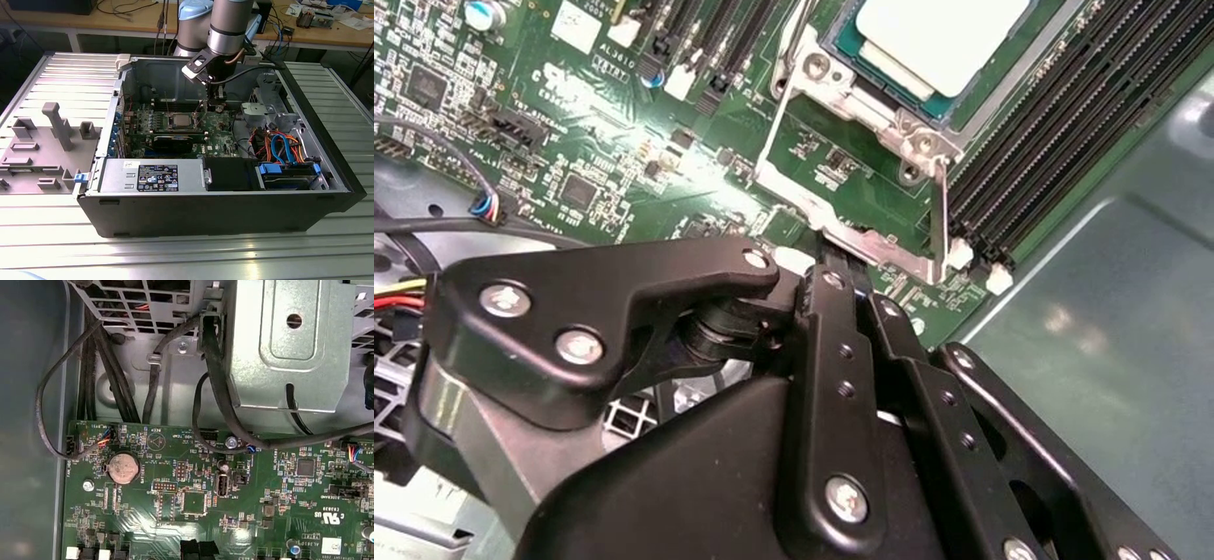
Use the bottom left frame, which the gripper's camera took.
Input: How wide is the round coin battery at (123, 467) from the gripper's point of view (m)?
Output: 0.021 meters
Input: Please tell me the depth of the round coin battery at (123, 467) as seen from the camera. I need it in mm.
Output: 197 millimeters
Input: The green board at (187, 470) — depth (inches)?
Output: 8.0 inches
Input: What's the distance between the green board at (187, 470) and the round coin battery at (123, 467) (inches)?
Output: 1.7 inches
